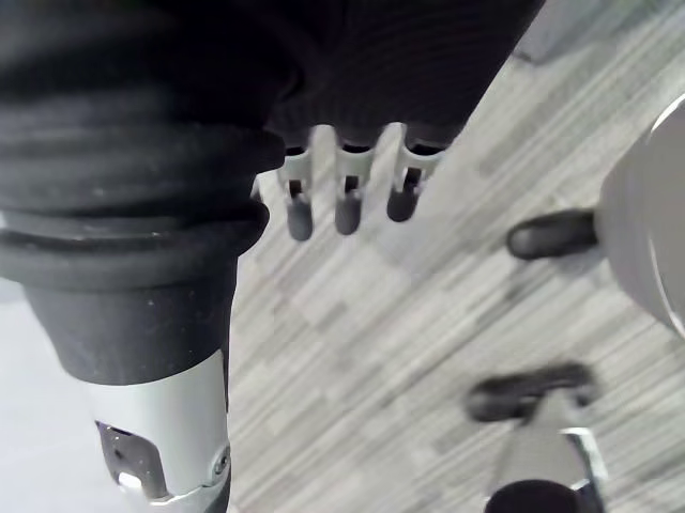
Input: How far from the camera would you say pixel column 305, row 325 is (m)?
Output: 0.680 meters.
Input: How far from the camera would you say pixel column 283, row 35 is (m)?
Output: 0.051 meters.
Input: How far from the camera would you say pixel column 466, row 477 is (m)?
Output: 0.575 meters.
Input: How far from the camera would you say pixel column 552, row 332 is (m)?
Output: 0.494 meters.
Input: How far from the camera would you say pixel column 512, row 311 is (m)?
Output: 0.519 meters.
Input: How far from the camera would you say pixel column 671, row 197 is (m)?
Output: 0.177 meters.
